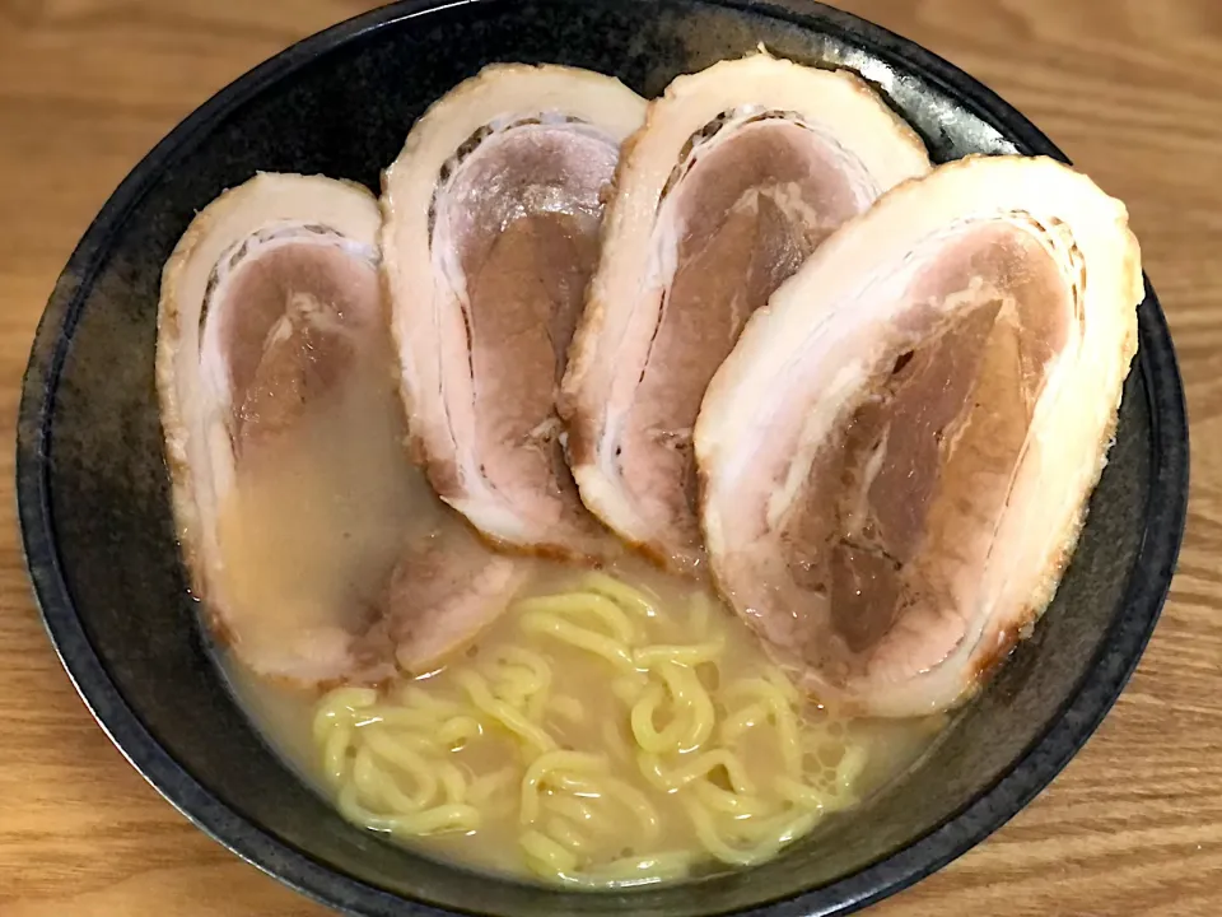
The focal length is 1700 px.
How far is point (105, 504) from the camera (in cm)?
28.2
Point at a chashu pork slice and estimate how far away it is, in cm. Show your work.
Position in the image: (920, 428)
Endpoints: (806, 684), (1050, 161)
Size in pixels = sqrt((1050 - 806)^2 + (684 - 161)^2) = 577 px
Real size: about 9.7 cm
Distance = focal length * real size / size in pixels = 1700 * 9.7 / 577 = 28.6 cm
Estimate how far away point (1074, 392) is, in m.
0.280
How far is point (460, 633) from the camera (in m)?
0.292
